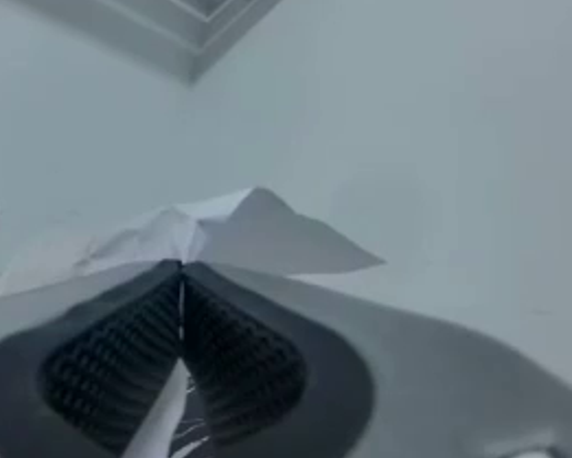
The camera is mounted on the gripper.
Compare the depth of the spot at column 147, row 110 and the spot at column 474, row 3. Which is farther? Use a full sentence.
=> Of the pair the spot at column 147, row 110 and the spot at column 474, row 3, the one farther out is the spot at column 147, row 110.
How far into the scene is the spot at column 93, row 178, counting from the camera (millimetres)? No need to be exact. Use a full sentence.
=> The z-distance from the camera to the spot at column 93, row 178 is 1099 mm.
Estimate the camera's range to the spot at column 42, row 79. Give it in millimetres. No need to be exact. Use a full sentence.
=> From where the picture was taken, the spot at column 42, row 79 is about 818 mm away.
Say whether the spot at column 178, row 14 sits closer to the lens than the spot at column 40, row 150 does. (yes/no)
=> no
